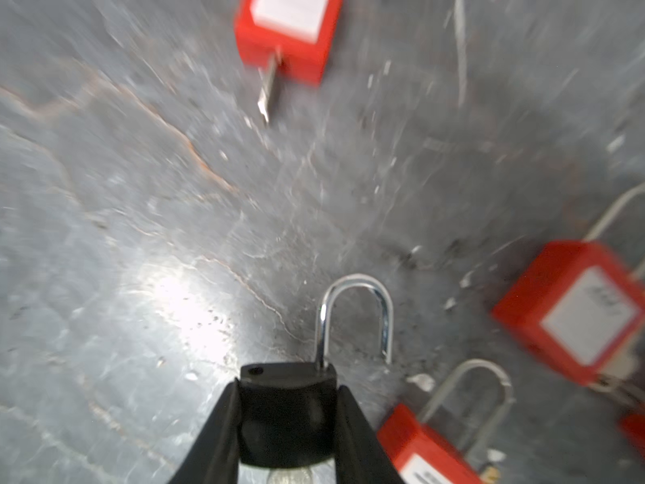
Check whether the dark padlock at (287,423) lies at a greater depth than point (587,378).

No

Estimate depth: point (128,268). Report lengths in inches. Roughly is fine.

About 5 in

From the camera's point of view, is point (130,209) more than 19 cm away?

No

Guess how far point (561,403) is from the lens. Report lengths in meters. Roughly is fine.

About 0.15 m

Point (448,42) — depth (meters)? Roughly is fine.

About 0.14 m

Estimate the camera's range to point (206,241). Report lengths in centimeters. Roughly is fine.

About 13 cm

